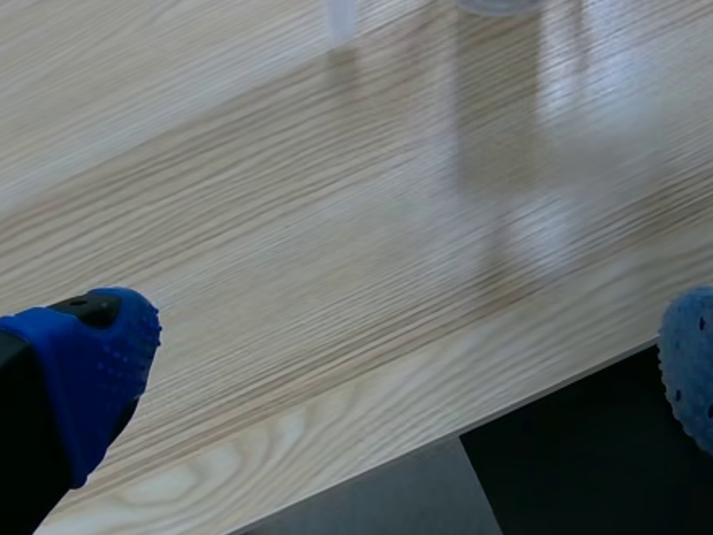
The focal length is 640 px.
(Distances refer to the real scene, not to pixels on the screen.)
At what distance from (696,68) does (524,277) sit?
0.125 meters

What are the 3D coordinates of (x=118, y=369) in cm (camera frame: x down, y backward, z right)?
(1.6, -10.0, -3.7)

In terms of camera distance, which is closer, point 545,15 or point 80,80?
point 545,15

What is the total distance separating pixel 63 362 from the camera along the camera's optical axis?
88 millimetres

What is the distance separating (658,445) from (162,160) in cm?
37.6

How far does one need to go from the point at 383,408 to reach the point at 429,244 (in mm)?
74

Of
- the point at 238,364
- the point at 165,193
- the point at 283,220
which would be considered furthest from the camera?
the point at 165,193

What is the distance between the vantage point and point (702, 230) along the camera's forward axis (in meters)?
0.257

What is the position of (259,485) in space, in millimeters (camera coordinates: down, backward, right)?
(90, -257, -40)

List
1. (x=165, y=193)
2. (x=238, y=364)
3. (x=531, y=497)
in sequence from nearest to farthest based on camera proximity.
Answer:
1. (x=238, y=364)
2. (x=165, y=193)
3. (x=531, y=497)

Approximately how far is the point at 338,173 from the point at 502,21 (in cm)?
11.2

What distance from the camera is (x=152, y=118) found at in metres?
0.341

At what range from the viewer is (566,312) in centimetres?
25.7

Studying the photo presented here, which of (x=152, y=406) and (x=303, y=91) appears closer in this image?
(x=152, y=406)

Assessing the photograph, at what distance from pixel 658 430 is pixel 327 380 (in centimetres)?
29.3

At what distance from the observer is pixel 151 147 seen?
13.17 inches

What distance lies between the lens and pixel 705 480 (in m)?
0.421

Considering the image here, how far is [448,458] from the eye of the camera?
947 mm

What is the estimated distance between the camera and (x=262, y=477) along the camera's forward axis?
25.8 cm

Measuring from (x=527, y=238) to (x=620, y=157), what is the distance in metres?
0.055

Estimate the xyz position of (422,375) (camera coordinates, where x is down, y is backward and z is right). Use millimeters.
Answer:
(45, -260, 27)

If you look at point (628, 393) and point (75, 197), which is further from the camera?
point (628, 393)

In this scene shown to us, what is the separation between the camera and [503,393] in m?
0.250
